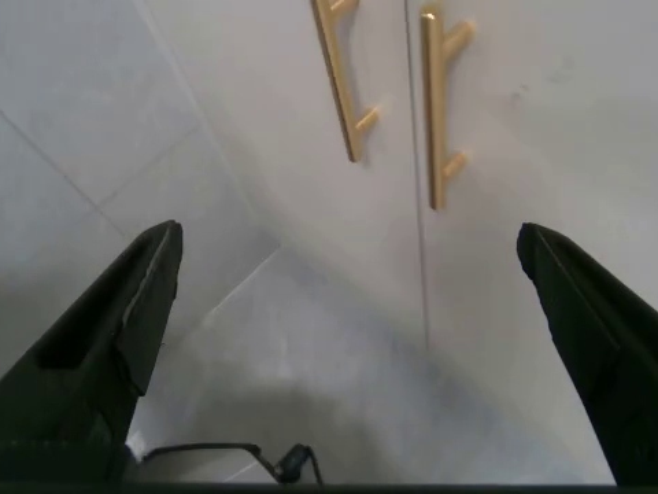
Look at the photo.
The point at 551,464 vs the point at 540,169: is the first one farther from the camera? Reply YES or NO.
YES
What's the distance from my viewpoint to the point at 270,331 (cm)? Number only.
92.9
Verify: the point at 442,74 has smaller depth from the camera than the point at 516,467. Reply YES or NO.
YES
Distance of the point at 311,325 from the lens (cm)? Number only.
91.6
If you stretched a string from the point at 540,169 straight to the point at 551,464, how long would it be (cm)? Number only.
61.9
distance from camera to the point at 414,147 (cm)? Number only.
34.1
